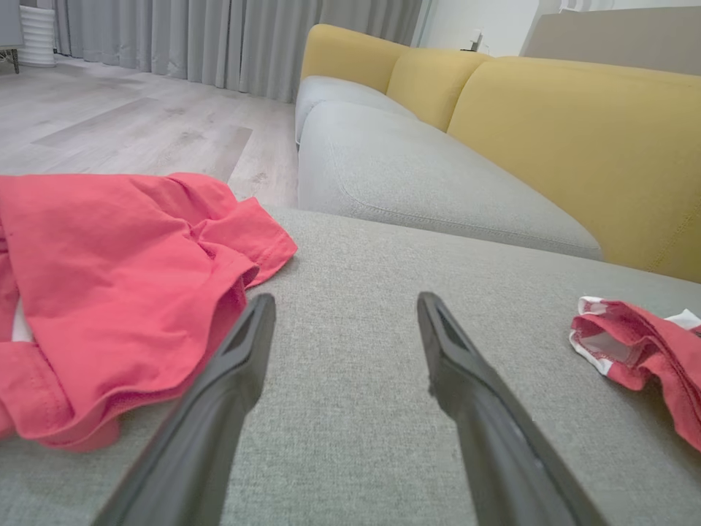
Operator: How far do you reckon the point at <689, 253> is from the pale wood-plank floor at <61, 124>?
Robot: 7.1 feet.
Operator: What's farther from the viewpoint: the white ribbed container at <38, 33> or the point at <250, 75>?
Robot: The point at <250, 75>.
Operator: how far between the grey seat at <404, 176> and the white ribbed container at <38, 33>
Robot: 10.0 feet.
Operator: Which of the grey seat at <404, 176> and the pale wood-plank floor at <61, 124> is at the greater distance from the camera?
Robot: The pale wood-plank floor.
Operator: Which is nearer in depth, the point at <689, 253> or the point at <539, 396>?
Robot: The point at <539, 396>.
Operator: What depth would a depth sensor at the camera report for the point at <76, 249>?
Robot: 0.6 feet.
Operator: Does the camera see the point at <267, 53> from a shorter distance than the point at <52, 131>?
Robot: No.
